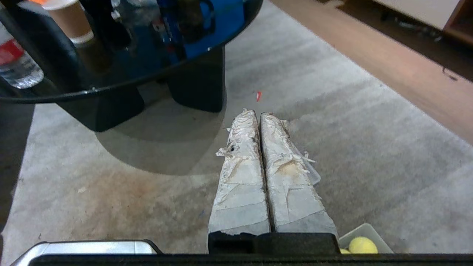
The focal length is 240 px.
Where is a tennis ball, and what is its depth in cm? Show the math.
Position in the image: (361, 245)
Opposite edges: (349, 245), (375, 245)
Span in the image = 375 - 349 = 26 px
True span ≈ 6.2 cm
Depth = focal length × true span / span in the image = 240 × 6.2 / 26 = 57.2 cm
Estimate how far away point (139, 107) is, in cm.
105.9
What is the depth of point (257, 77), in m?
1.17
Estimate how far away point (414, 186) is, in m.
0.74
